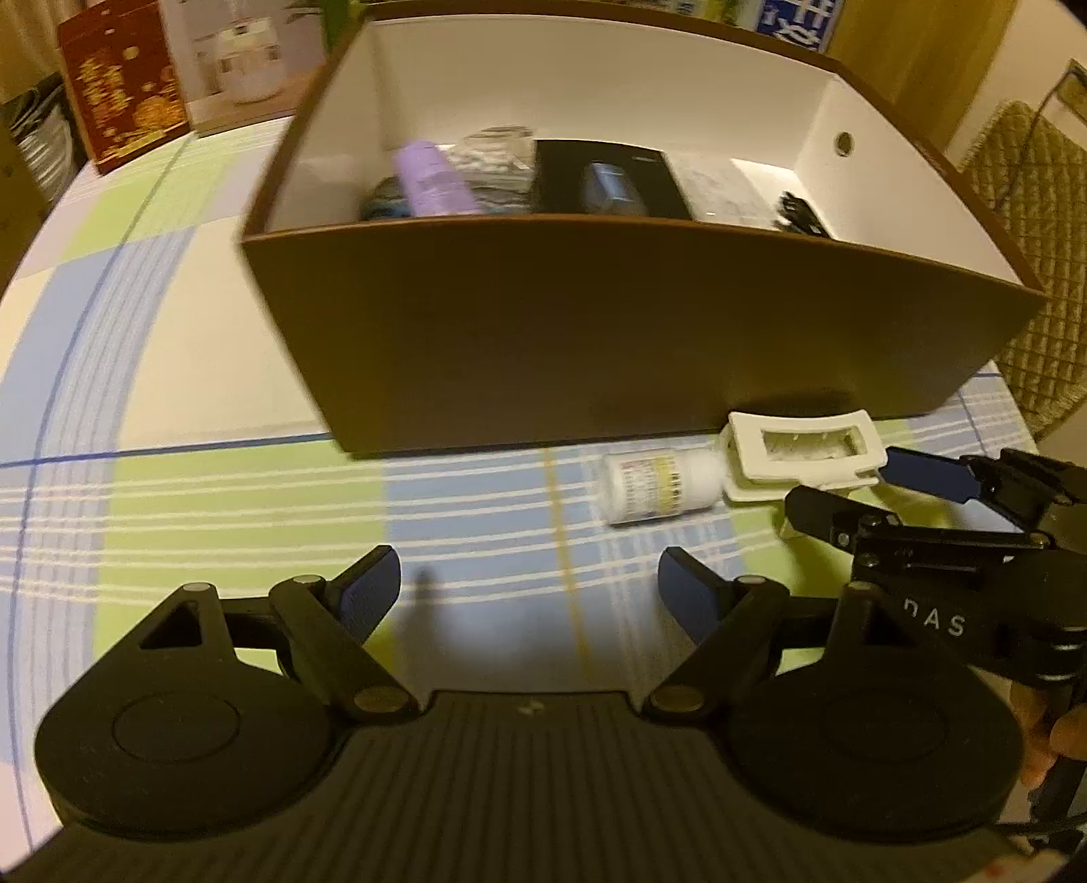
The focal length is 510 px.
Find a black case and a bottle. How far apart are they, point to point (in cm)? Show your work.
Black case: pixel (609, 181), depth ≈ 23.8 cm
Bottle: pixel (653, 490), depth ≈ 18.7 cm
Difference across the image ≈ 15.2 cm
Depth difference = 23.8 − 18.7 = 5.1 cm
Straight-line distance = √(difference across the image² + depth difference²) = √(15.2² + 5.1²) = 16.0 cm
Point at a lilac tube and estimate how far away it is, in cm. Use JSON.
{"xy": [435, 181], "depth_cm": 23.0}
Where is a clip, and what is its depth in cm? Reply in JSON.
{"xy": [802, 452], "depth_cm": 21.0}
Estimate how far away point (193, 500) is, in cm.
19.1
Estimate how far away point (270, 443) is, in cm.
20.8
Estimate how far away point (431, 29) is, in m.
0.237
